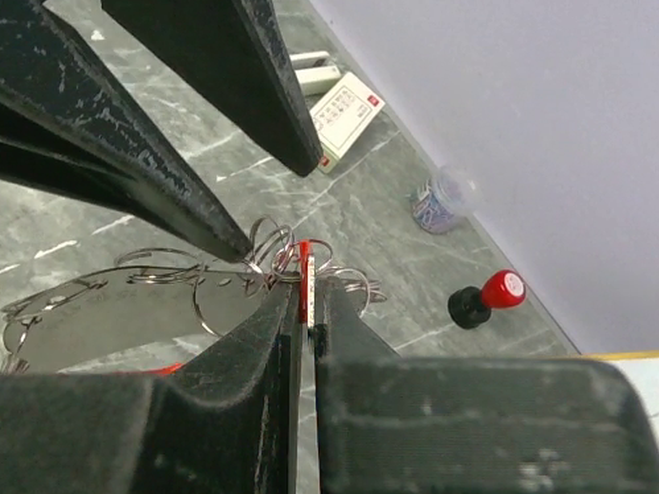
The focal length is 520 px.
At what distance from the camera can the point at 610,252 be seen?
1.805ft

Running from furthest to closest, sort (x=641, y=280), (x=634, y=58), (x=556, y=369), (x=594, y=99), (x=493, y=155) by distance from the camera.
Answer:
(x=493, y=155), (x=641, y=280), (x=594, y=99), (x=634, y=58), (x=556, y=369)

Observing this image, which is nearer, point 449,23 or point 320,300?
point 320,300

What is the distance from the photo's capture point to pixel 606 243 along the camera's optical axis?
548 millimetres

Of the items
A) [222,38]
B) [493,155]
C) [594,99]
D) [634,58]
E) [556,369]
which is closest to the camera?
[556,369]

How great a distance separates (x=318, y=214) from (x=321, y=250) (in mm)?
40

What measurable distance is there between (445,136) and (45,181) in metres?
0.560

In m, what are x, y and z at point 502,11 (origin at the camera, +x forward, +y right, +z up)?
(0.515, 0.177, 0.241)

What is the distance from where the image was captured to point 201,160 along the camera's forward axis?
47.6 cm

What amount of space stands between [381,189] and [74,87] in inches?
19.41

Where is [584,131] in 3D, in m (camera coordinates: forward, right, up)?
(0.513, 0.257, 0.116)

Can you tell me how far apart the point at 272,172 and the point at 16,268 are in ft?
0.771

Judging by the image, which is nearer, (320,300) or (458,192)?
(320,300)

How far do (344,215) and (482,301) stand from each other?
0.161m

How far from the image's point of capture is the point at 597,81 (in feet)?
1.586

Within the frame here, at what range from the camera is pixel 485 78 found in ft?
1.838

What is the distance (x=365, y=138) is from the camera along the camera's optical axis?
1.937 feet

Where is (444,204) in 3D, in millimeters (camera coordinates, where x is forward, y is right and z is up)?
(539, 120, 45)

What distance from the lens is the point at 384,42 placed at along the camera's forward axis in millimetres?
628

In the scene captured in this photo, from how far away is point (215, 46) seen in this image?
0.400ft

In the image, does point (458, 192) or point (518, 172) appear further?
point (518, 172)

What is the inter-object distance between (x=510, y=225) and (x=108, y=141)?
1.922 ft

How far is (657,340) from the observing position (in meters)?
0.556
